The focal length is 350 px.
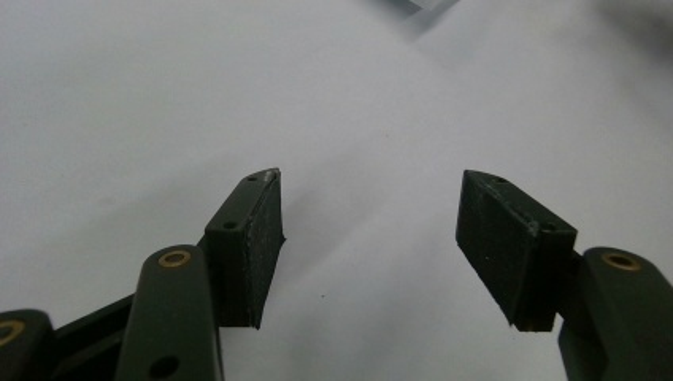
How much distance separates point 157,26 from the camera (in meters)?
0.14

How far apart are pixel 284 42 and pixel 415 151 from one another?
79mm

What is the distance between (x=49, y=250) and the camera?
0.352 feet

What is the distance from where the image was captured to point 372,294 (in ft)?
0.43

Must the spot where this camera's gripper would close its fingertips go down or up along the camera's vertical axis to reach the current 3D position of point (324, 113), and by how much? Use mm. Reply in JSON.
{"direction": "up", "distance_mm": 36}

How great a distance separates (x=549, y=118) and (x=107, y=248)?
22.1 centimetres

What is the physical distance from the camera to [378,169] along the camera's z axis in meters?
0.15

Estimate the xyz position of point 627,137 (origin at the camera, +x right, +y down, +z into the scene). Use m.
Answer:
(0.178, -0.033, 0.209)

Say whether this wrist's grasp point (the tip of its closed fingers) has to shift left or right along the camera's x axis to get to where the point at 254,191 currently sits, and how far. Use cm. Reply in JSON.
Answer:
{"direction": "left", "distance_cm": 3.0}

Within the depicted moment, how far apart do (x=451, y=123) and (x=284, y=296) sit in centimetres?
11.5

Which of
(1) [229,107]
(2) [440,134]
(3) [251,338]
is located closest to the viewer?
(3) [251,338]

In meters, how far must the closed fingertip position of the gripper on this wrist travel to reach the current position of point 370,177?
0.04

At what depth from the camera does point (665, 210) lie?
19.6cm

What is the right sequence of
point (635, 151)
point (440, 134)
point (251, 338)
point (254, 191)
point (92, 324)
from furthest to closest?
point (635, 151) > point (440, 134) > point (251, 338) > point (254, 191) > point (92, 324)

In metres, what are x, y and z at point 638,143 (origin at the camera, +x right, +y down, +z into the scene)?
(0.185, -0.029, 0.210)

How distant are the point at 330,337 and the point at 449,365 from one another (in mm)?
49

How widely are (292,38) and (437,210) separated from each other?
0.10 meters

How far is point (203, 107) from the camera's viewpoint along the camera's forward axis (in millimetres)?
137

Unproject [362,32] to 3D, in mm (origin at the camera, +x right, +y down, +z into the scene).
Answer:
(13, -80, 174)

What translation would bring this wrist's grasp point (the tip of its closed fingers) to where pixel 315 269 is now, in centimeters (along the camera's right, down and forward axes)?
(-1.8, 2.7, 1.7)

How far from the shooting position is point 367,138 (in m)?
0.15

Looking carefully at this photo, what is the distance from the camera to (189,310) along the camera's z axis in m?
0.06

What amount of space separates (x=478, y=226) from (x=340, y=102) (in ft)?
0.29

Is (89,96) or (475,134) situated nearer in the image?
(89,96)

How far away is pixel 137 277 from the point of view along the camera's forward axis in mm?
111

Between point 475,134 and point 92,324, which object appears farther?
point 475,134

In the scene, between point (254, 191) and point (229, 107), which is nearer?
point (254, 191)
